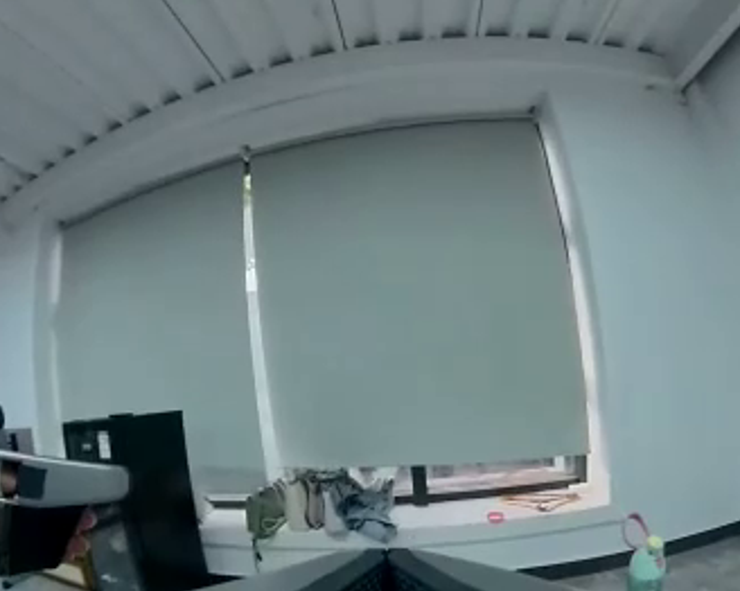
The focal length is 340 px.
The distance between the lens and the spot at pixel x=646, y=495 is 3.8 feet.
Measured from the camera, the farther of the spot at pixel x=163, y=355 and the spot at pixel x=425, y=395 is the spot at pixel x=163, y=355.
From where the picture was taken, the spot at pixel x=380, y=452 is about 5.2 feet away.
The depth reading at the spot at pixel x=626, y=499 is 3.8 feet.
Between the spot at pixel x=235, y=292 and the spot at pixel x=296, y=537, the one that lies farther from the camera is the spot at pixel x=235, y=292.
